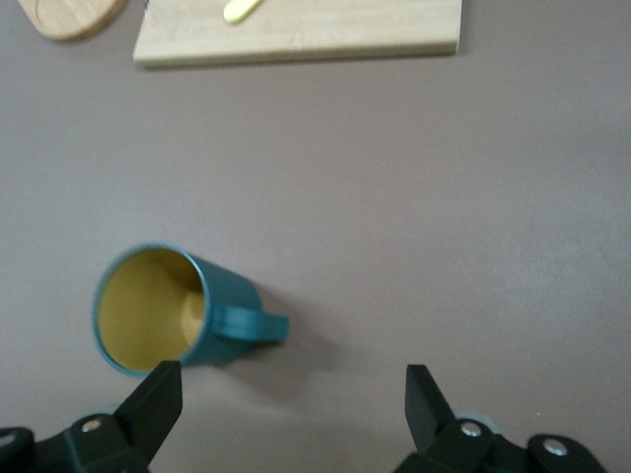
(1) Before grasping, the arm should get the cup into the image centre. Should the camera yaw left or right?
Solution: left
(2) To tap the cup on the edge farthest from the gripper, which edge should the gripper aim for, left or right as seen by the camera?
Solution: left
